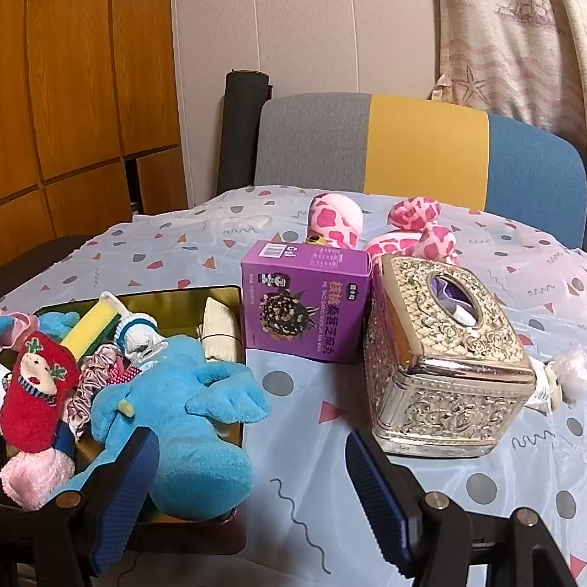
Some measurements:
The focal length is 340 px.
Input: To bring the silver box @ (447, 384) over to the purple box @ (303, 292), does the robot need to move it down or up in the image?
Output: up
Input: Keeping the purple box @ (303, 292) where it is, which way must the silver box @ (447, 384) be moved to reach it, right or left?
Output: left
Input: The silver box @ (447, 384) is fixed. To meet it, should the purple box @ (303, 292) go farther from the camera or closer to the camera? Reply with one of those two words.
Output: closer
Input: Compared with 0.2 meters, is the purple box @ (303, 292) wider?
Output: No
